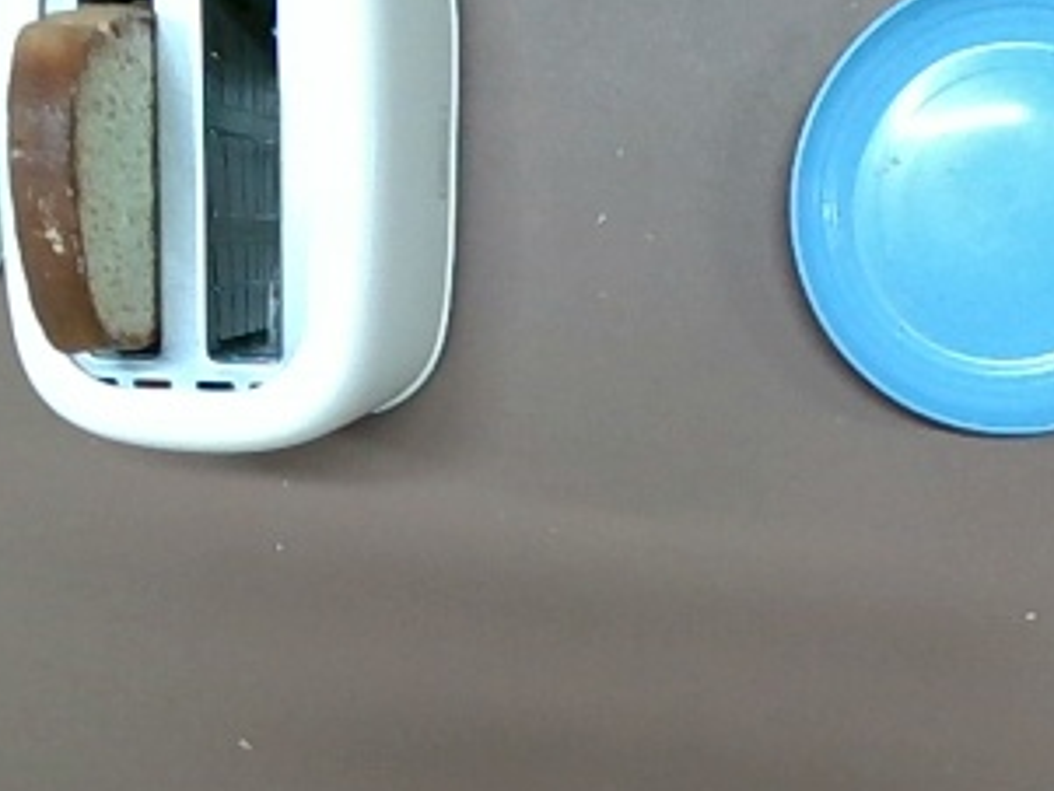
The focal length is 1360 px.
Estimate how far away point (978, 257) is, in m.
0.595
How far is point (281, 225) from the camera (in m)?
0.495
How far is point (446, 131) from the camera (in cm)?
56.7
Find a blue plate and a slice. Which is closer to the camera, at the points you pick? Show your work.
Blue plate: pixel (1024, 162), depth ≈ 58.7 cm
Slice: pixel (82, 68), depth ≈ 39.1 cm
Depths: 39.1 < 58.7
Closer: slice
